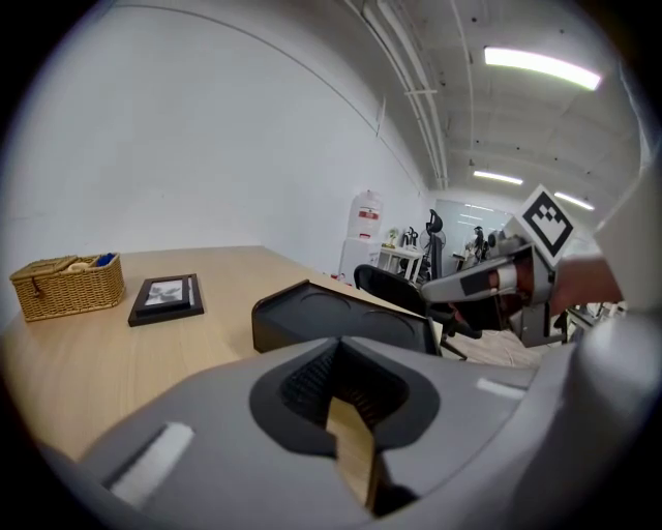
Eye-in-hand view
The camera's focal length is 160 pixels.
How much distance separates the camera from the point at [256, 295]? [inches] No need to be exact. About 14 inches.
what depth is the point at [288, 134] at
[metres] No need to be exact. About 0.81 metres.
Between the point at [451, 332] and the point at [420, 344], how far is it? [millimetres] About 1390 millimetres.
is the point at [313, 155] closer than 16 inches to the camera No.
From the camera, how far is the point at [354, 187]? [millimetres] About 1452 millimetres.
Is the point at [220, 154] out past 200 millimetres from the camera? Yes.
